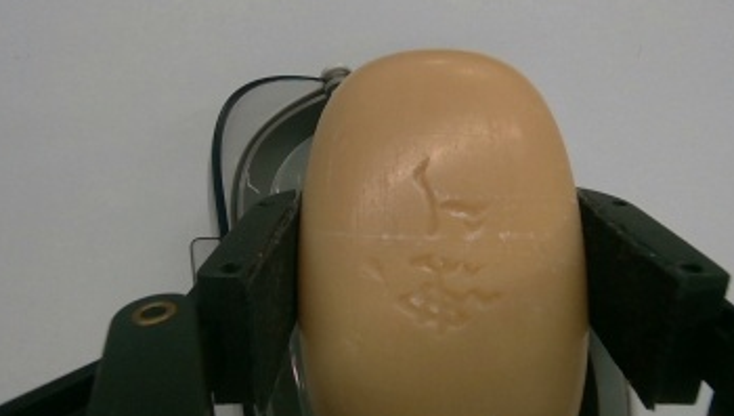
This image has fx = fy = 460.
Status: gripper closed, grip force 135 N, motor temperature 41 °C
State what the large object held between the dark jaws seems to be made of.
It seems to be made of soap.
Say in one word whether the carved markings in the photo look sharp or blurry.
Blurry
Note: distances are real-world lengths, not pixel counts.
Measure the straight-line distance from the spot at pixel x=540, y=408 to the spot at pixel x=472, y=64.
Straight line: 2.4 inches.
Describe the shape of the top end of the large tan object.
Its top end is smoothly rounded, like the end of an oval.
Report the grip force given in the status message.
135 N
